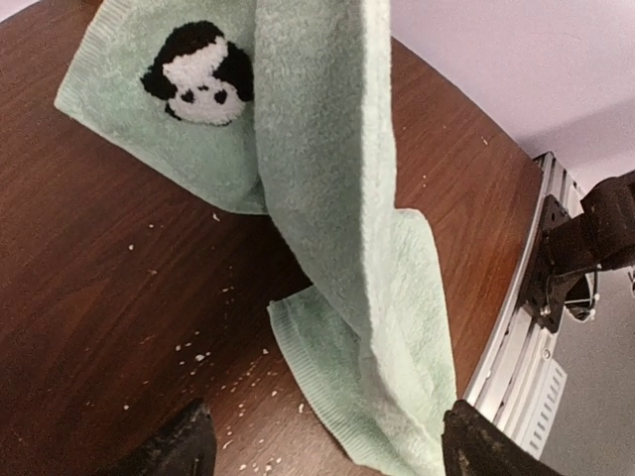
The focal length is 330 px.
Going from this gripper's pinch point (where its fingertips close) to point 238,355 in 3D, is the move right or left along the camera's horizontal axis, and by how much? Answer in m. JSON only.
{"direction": "left", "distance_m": 0.059}

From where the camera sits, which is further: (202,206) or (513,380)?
(513,380)

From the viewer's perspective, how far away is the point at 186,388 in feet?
0.619

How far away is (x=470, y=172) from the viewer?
356 mm

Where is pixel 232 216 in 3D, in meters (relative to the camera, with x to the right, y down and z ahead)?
(-0.070, -0.023, 0.243)

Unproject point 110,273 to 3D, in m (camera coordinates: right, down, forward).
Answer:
(-0.149, 0.018, 0.198)

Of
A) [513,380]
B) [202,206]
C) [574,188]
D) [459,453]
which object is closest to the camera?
[459,453]

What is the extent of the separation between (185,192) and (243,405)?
15.9cm

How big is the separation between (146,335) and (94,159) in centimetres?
15.0

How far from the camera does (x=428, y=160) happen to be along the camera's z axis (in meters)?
0.338

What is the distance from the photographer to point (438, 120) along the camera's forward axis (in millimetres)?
375

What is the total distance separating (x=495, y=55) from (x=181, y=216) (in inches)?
18.75

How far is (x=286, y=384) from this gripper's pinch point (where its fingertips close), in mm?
127

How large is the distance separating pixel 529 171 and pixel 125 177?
48.8 centimetres

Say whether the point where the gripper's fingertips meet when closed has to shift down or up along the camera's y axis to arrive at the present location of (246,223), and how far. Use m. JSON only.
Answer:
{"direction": "up", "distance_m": 0.071}

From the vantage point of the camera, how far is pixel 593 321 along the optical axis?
0.343 m

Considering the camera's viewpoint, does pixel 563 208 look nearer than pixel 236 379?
No

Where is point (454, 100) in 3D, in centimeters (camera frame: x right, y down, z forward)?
(17.8, -20.4, 40.9)

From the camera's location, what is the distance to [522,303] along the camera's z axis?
12.00 inches

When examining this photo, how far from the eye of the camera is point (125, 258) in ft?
0.673

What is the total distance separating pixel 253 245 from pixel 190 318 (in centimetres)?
7.0

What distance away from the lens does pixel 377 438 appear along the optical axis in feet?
0.696

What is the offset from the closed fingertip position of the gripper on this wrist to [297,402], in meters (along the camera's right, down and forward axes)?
(-0.021, 0.051, 0.115)

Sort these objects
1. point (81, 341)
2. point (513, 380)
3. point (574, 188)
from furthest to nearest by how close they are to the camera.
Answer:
point (574, 188)
point (513, 380)
point (81, 341)

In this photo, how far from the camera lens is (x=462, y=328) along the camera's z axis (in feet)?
0.896

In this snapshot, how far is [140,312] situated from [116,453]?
9.7 cm
